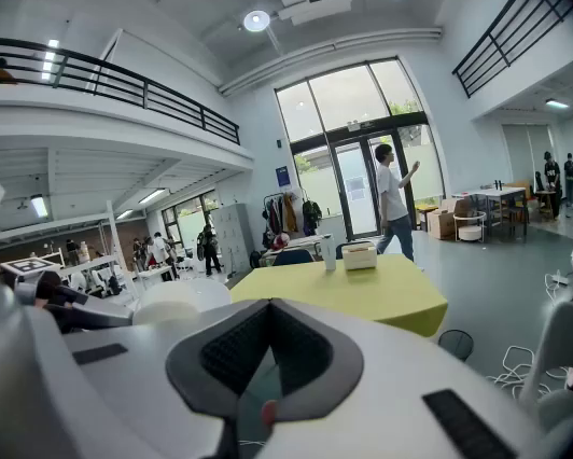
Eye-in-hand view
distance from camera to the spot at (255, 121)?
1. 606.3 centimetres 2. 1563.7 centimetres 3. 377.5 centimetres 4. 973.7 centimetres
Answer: 3. 377.5 centimetres
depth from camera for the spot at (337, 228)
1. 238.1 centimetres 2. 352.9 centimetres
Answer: 2. 352.9 centimetres
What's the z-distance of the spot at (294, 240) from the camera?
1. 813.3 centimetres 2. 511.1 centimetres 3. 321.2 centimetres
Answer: 3. 321.2 centimetres
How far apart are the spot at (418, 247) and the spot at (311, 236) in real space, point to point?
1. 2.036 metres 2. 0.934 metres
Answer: 1. 2.036 metres
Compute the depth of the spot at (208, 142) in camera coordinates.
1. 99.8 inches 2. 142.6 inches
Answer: 1. 99.8 inches
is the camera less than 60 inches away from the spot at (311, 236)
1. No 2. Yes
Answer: 1. No
